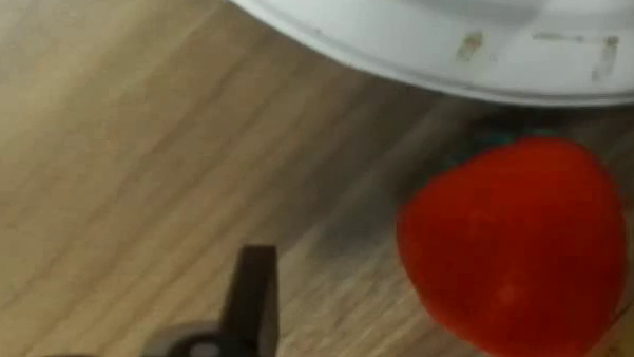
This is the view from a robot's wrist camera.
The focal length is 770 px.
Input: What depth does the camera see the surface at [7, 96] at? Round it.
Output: 0.17 m.
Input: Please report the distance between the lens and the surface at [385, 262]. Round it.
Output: 0.19 m.
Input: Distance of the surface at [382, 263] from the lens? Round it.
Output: 0.19 m.
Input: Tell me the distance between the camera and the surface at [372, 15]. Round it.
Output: 0.14 m.
